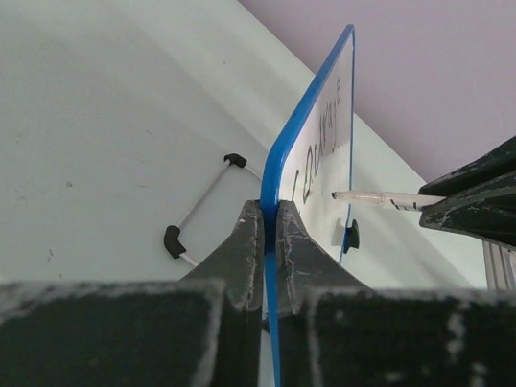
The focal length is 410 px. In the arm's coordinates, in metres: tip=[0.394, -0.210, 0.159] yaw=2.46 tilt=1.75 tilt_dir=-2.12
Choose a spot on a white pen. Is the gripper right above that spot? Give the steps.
White pen: pixel (406, 202)
Spot straight below the gripper: (110, 379)
Error right in the image ≈ 0.096 m
Error up in the image ≈ 0.066 m
Image right, in the arm's axes = (cos(yaw), sin(yaw)) = (cos(2.46), sin(2.46)) = (-0.777, 0.630)
Image up, in the arm's axes = (-sin(yaw), cos(yaw)) = (-0.630, -0.777)
Move = error right × image right + error up × image up = 0.096 × (-0.777, 0.630) + 0.066 × (-0.630, -0.777) = (-0.116, 0.009) m
Target = tip + move = (0.394, -0.210) + (-0.116, 0.009) = (0.278, -0.201) m
Length of the move = √((-0.116)² + 0.009²) = 0.116 m
Lined up (within 0.02 m)? 0.116 ≥ 0.02, so no
